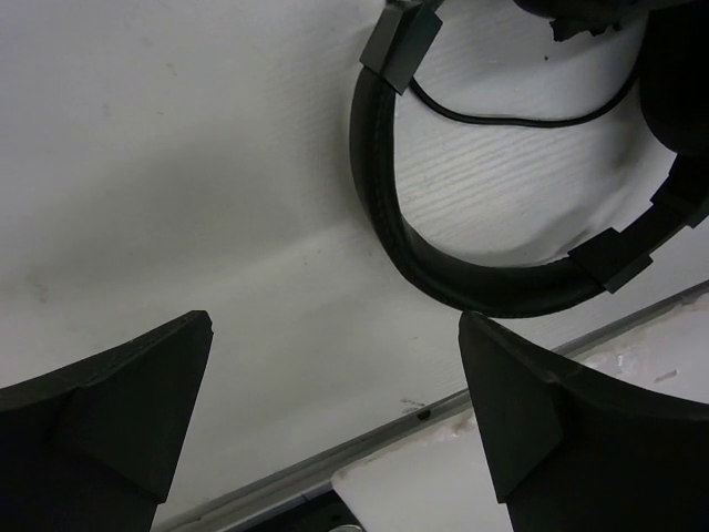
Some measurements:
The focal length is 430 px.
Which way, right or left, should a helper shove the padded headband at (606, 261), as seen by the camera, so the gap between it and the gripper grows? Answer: right
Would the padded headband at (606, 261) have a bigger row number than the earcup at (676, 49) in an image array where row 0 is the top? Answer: yes
